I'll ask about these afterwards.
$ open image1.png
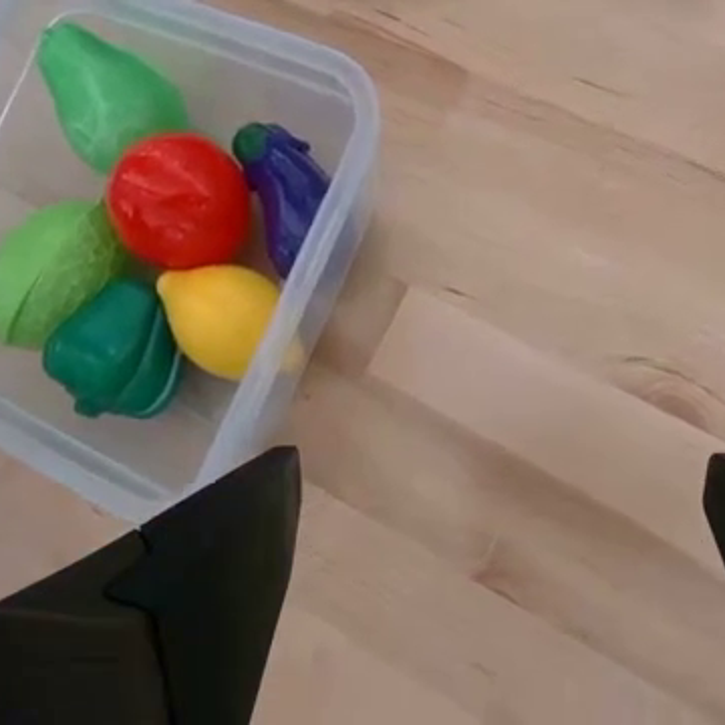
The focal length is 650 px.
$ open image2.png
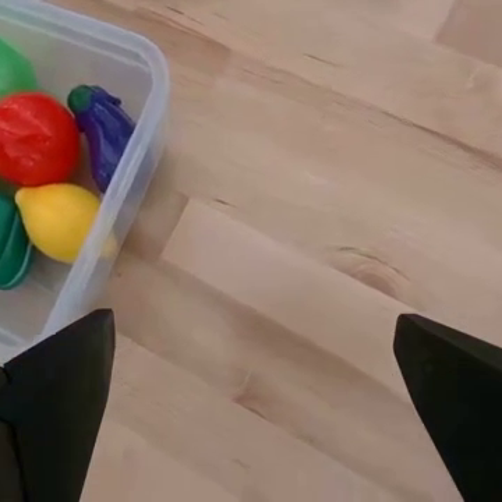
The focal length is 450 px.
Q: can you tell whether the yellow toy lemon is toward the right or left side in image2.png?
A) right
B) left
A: B
